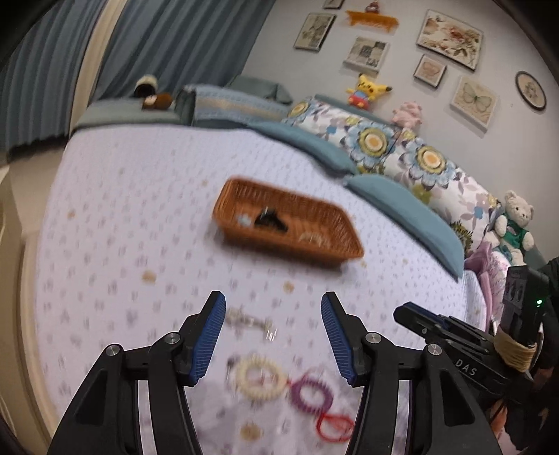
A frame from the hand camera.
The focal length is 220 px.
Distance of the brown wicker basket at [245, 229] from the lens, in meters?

0.338 meters

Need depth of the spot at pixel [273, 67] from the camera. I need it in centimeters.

161.5 centimeters

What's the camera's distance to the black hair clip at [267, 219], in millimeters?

396 millimeters

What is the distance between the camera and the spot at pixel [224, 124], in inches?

41.9 inches

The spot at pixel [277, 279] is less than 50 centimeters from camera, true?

yes

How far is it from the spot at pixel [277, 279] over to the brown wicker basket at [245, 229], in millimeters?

98 millimeters

